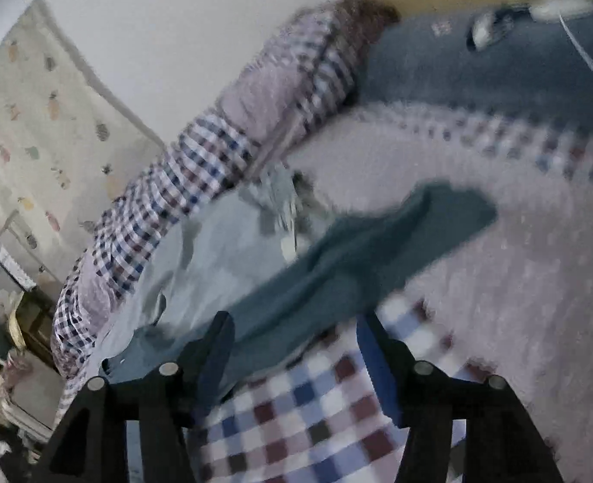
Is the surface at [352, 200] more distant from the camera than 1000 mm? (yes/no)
No.
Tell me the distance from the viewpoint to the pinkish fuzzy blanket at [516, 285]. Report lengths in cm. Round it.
About 18 cm.
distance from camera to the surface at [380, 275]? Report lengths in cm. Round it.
About 27 cm.
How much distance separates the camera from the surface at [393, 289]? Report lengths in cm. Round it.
About 26 cm.
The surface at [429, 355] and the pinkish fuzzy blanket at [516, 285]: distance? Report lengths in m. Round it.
About 0.11 m.
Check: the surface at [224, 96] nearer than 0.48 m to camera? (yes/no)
No.
